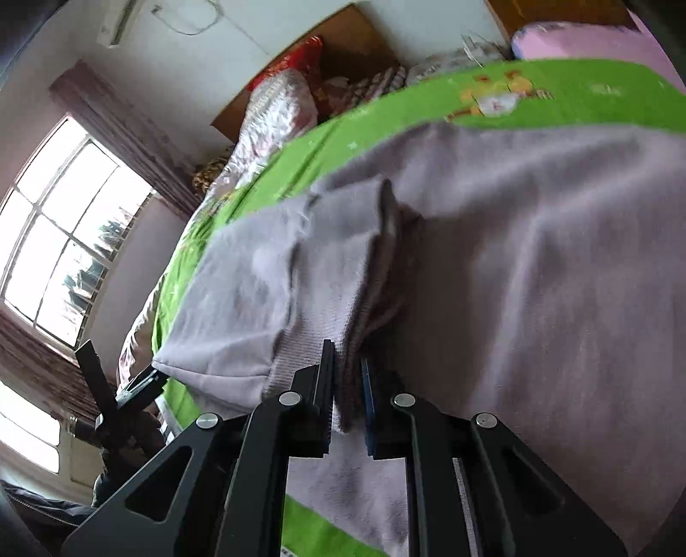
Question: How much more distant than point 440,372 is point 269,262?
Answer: roughly 6.8 cm

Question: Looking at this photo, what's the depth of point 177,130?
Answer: roughly 176.2 cm

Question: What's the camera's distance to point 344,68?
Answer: roughly 113.5 cm

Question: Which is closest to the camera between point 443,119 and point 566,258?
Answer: point 566,258

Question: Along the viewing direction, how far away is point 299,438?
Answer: roughly 6.6 cm

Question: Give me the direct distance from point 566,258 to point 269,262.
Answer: roughly 19.0 cm

